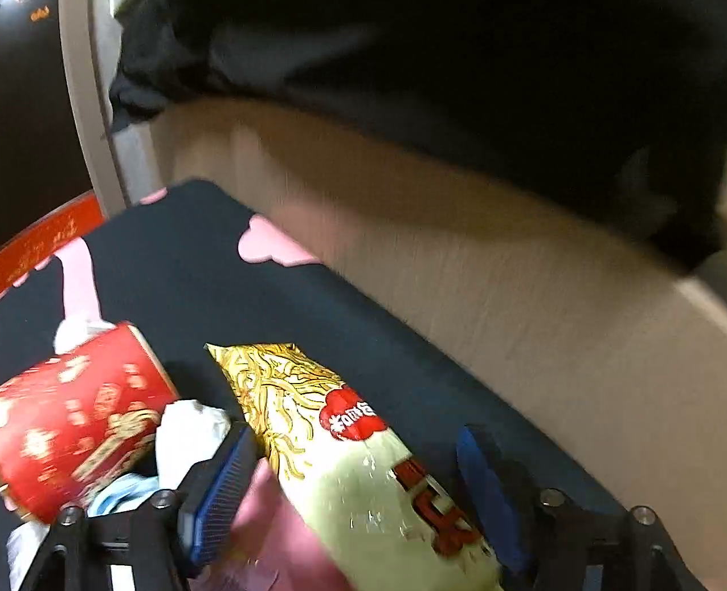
**How far off is the point at (68,422) from whoever took this picture? In cm, please.**
8.3 cm

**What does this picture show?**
The picture shows a robotic or hand-held gripper with its fingers on either side of a yellow-green packet, which lies beside a red and gold object and crumpled wrappers on a dark surface.

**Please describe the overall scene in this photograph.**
A two-fingered gripper is positioned above a dark surface with pink patches, where a yellow-green packet with a noodle picture lies among other items. To the left are a red object with gold patterning and some crumpled white, light blue and pink material. A beige panel stands behind the surface, with a black, glossy material hanging over it.

**Please verify whether the lens is less than 19 cm from the beige panel at (501,268).**
yes

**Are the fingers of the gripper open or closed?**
The fingers of the gripper are open.

**What distance is there between the point at (68,422) and the beige panel at (501,268)? In cm, please.**
17.7 cm

**Is the gap between the camera and the yellow-green noodle packet at (374,473) smaller than 20 cm?**
yes

